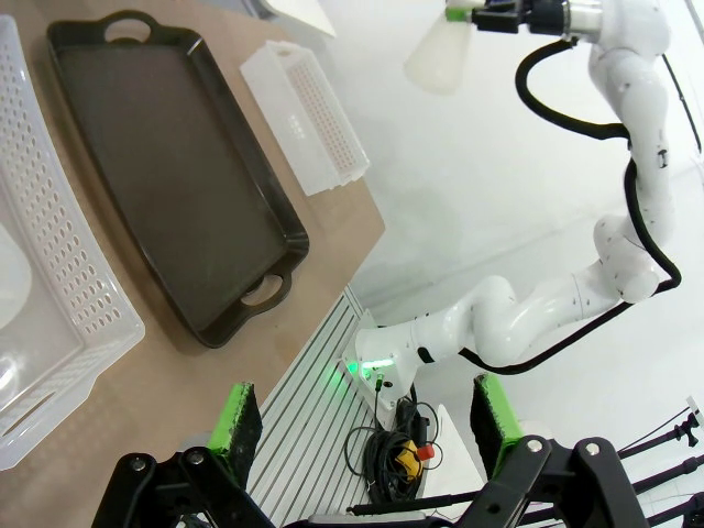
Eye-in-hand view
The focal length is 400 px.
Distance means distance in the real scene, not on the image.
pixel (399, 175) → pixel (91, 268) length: 1.48 metres.
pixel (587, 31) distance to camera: 0.42 metres.
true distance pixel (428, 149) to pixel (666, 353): 1.57 metres.
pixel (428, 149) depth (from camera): 1.54 metres.
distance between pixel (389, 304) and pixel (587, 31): 1.56 metres.
